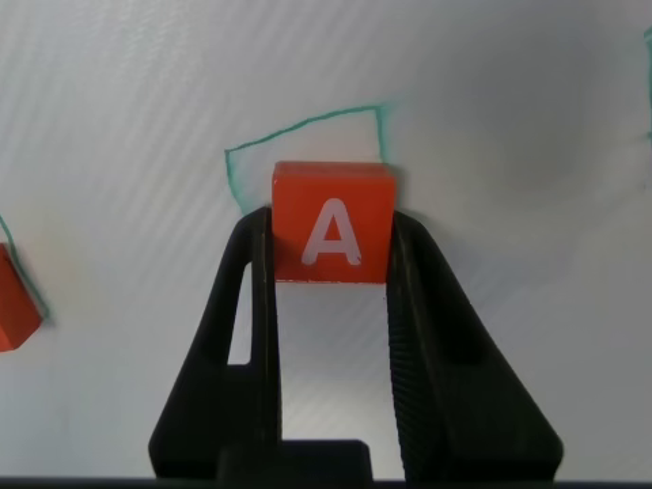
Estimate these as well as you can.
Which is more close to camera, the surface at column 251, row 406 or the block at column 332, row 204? The surface at column 251, row 406
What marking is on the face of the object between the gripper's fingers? A white letter A
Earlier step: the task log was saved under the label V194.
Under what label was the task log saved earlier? The task log was saved under the label V194.
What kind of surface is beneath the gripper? A plain whitish surface
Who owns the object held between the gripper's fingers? Can't tell from the photo
